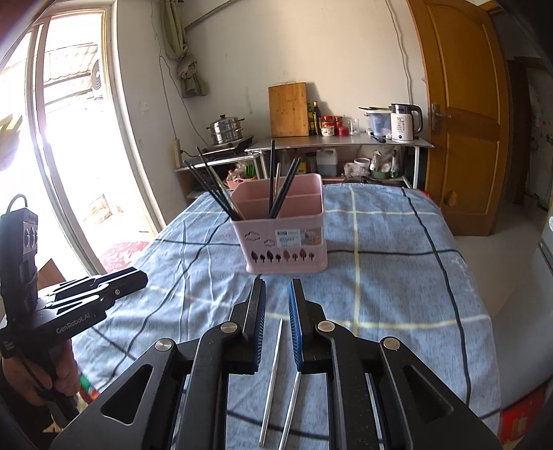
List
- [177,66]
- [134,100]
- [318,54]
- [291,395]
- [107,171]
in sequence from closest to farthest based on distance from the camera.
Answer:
[291,395]
[134,100]
[318,54]
[177,66]
[107,171]

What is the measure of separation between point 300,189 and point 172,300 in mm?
310

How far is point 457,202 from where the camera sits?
1134 mm

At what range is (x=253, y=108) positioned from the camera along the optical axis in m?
1.56

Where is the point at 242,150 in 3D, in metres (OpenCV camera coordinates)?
(-0.238, -0.595, 1.465)

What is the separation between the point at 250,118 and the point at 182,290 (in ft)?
5.41

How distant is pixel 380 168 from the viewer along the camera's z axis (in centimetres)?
140.3

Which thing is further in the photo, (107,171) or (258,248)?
(107,171)

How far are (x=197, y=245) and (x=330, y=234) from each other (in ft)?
1.01

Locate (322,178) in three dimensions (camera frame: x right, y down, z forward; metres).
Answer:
(0.365, -0.416, 1.582)

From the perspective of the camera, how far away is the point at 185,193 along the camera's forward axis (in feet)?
5.45

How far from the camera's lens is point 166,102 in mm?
1289

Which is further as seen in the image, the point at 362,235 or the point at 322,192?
the point at 362,235

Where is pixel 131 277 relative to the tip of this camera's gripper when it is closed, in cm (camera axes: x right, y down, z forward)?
(-14.2, 0.8, 4.1)

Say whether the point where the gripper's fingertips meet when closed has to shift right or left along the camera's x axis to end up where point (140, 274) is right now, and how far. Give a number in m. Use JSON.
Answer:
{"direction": "left", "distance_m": 0.137}

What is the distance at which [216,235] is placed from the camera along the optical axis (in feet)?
1.65

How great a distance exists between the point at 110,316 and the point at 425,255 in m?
0.64

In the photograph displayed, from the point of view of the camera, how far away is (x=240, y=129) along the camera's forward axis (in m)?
1.44

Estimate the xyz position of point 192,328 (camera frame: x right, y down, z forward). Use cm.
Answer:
(-13.0, 15.0, 29.0)

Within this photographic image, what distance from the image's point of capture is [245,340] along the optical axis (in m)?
0.07

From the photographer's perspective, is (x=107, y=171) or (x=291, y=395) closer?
(x=291, y=395)

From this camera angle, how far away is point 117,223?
271.2cm

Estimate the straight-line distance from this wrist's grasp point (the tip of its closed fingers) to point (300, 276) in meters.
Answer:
0.23

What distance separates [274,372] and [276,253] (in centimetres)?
19.2

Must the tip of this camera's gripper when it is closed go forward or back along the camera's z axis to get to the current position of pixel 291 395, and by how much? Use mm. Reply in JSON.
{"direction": "forward", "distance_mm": 61}

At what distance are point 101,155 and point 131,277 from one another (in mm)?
3140

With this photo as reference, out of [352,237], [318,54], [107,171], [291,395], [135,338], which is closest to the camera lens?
[291,395]
